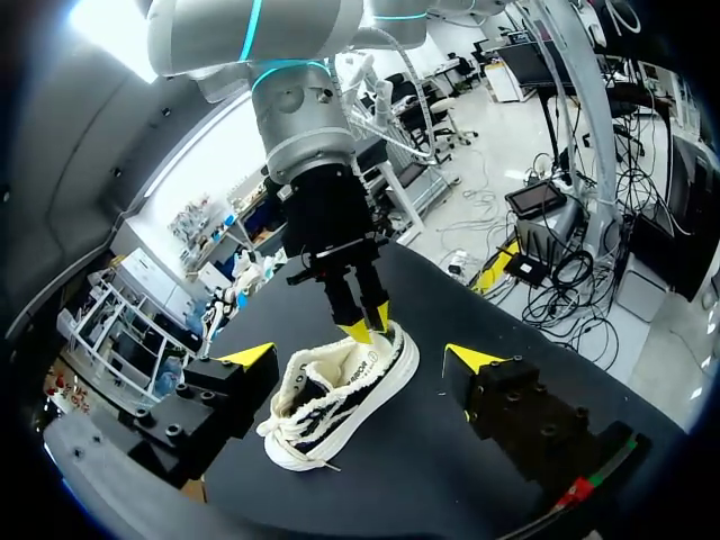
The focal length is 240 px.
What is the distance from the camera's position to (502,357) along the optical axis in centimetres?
21.3

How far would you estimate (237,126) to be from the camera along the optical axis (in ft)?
11.345

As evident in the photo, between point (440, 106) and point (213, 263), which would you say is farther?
point (213, 263)

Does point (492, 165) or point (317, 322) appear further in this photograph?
point (492, 165)

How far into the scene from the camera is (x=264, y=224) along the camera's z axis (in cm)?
396.5

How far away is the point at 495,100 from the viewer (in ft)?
9.242

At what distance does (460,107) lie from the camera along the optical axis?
3.344 metres

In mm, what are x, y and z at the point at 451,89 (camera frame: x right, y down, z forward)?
(2070, -4045, 4114)

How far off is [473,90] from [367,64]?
15.171 feet

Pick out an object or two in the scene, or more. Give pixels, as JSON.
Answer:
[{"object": "shoe", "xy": [338, 388]}]

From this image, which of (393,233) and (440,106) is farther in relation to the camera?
(440,106)

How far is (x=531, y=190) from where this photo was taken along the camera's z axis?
32.92 inches

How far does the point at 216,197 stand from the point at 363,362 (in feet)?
15.561

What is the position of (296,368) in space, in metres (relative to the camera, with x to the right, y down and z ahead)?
(-0.076, 0.121, 0.251)

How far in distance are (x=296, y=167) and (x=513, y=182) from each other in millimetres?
1827

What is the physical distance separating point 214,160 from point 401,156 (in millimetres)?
3665

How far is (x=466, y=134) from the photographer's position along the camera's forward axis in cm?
241.8

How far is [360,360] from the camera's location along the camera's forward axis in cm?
28.3
